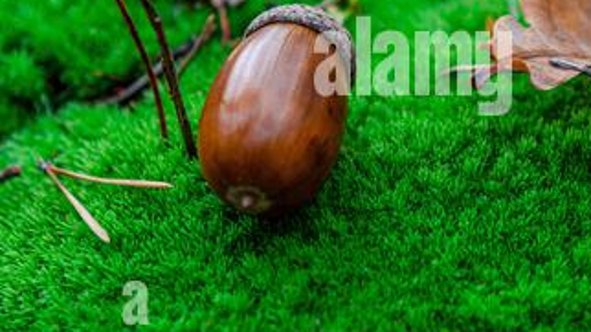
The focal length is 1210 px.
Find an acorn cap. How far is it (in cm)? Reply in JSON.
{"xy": [314, 24], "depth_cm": 16.6}
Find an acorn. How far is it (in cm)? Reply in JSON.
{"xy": [278, 112], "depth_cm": 15.4}
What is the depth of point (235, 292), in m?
0.153
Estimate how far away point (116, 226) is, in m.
0.161
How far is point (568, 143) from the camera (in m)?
0.168
